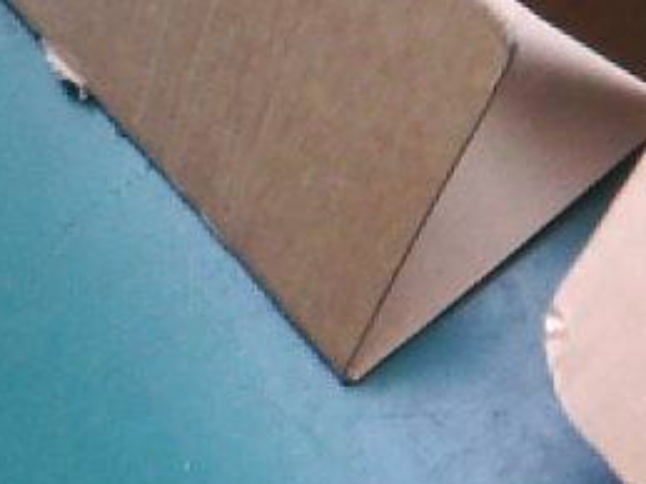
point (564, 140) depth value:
0.299 m
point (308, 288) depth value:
0.283 m
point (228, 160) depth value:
0.290 m
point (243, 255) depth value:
0.298 m
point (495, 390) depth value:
0.275 m
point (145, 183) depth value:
0.311 m
